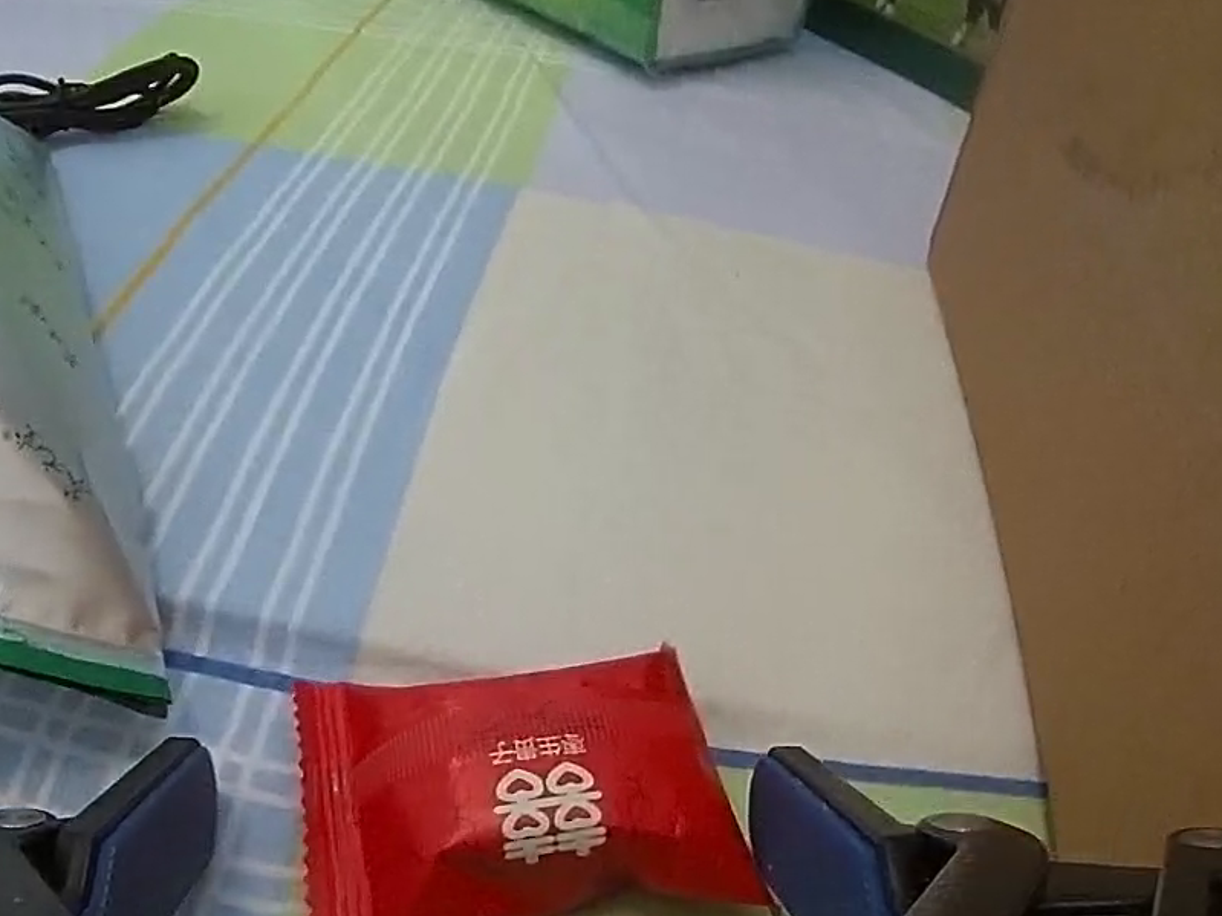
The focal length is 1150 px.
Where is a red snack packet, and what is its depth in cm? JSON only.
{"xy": [490, 803], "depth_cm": 14.9}
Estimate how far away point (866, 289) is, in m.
0.294
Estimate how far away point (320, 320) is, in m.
0.253
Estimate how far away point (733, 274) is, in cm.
28.9
